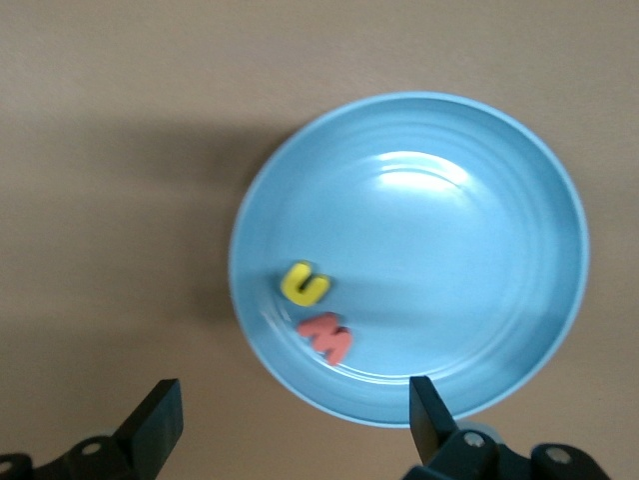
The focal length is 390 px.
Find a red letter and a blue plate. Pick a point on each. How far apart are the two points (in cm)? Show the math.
Red letter: at (328, 335), depth ≈ 24.1 cm
Blue plate: at (479, 250), depth ≈ 22.8 cm
Offset across the image ≈ 10.4 cm
Depth offset = 24.1 - 22.8 = 1.3 cm
Total distance = sqrt(offset across the image^2 + depth offset^2) = sqrt(10.4^2 + 1.3^2) = 10.5 cm
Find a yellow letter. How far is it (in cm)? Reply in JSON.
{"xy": [305, 283], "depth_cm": 23.5}
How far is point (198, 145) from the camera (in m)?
0.221
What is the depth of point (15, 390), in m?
0.268
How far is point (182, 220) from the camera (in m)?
0.233
